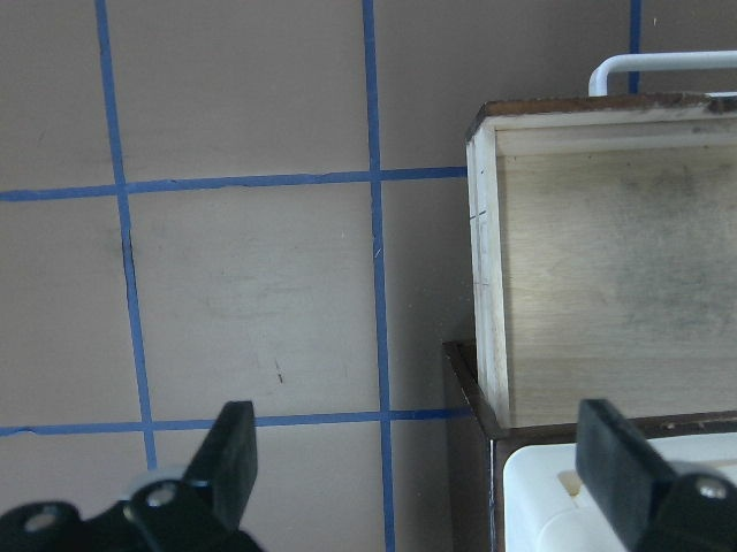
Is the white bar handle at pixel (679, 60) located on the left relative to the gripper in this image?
No

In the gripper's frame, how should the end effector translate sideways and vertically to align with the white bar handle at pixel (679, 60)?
Right 18.5 cm, then up 13.8 cm

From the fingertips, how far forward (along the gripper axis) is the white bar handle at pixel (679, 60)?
23.7 cm

